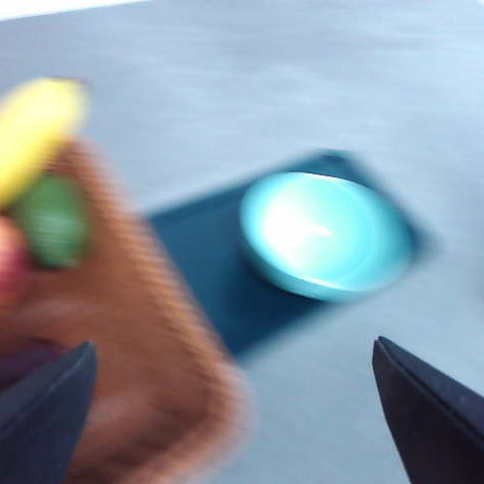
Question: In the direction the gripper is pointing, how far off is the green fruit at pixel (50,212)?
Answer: 21.3 centimeters

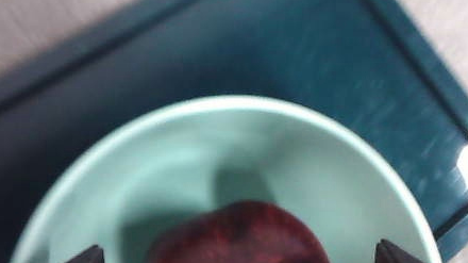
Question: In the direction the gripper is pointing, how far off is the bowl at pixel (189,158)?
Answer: 6.8 centimeters

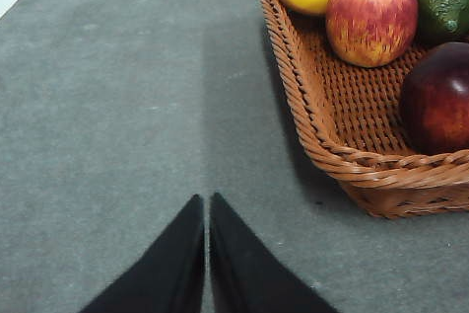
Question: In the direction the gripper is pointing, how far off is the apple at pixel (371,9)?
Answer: 22.8 centimeters

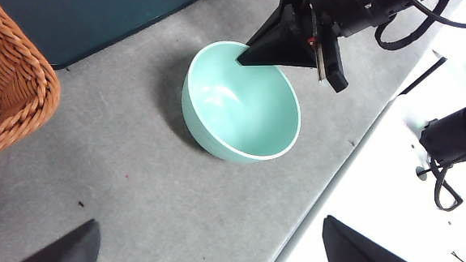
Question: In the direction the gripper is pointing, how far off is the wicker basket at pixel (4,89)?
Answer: 16.6 centimeters

